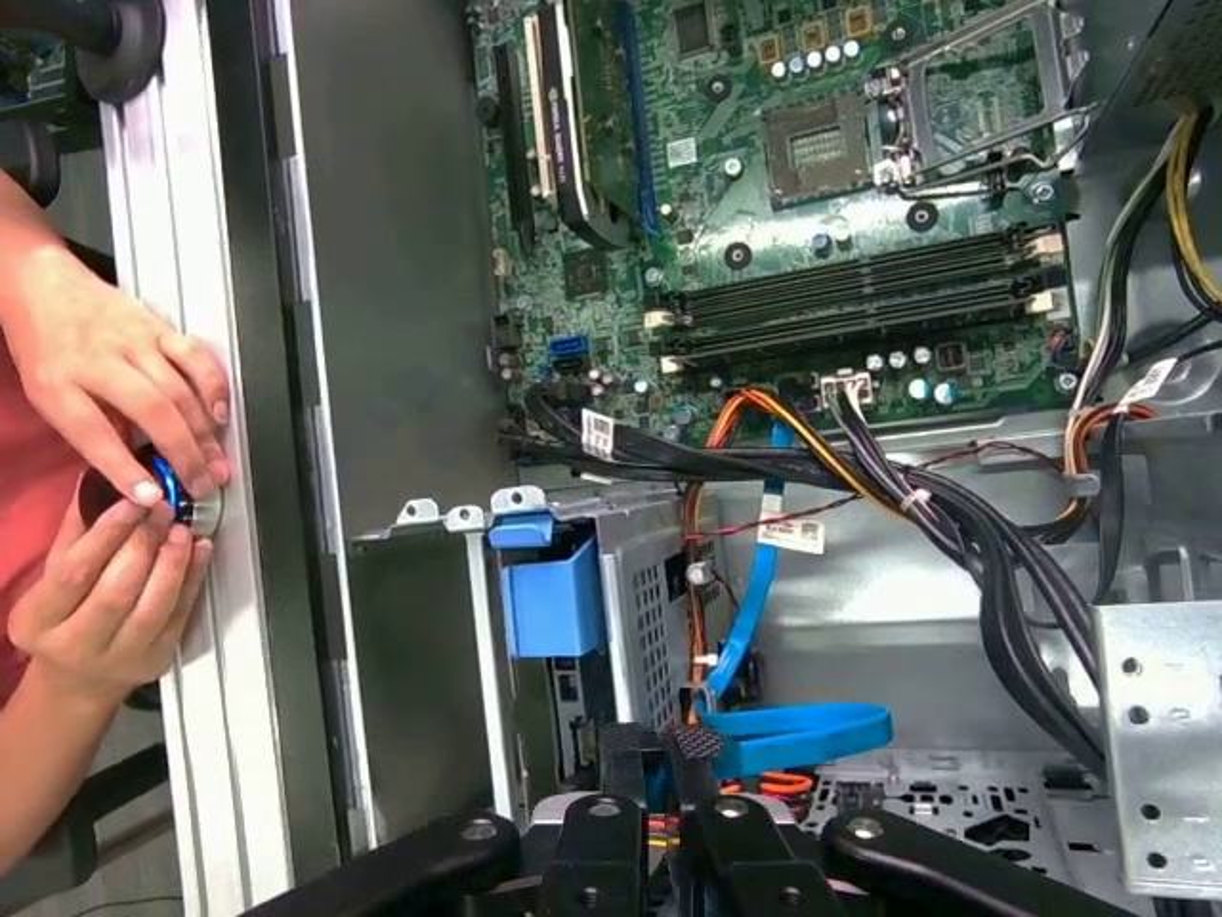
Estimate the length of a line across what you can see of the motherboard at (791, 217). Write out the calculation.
Actual size ≈ 25.2 cm
Edge pixels: (492, 222), (1072, 214)
Size in the image = √((1072 - 492)² + (222 - 214)²) = 580 px
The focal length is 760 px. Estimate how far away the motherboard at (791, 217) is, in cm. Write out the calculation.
Distance = focal length · actual size / size in the image = 760 · 25.2 / 580 = 33.0 cm
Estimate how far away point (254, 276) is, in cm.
22.7
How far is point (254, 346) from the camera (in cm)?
22.8
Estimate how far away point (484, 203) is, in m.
0.375
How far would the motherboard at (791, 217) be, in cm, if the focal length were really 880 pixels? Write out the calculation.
Distance = focal length · actual size / size in the image = 880 · 25.2 / 580 = 38.2 cm
